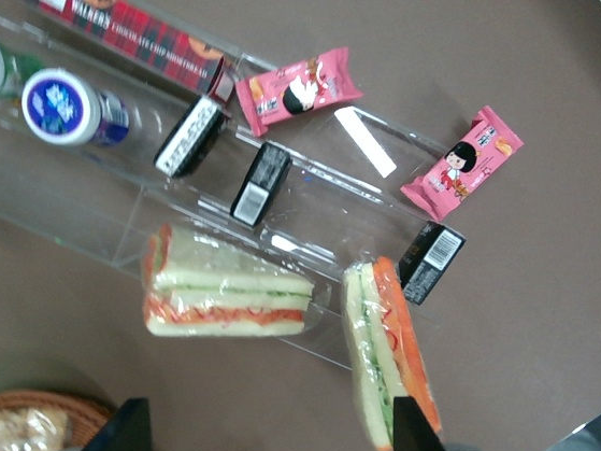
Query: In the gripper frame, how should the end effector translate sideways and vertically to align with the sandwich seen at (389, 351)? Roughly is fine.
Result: Move the gripper 8cm to the right and 4cm down.
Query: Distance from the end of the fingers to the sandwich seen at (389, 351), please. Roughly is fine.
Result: 18cm from the fingertips.
